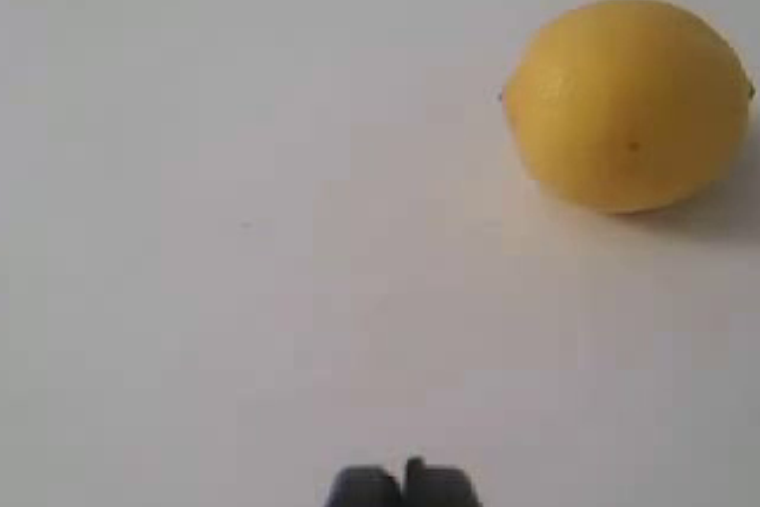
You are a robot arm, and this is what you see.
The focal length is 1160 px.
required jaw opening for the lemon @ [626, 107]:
6.0cm.
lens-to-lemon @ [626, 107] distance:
28.1cm.
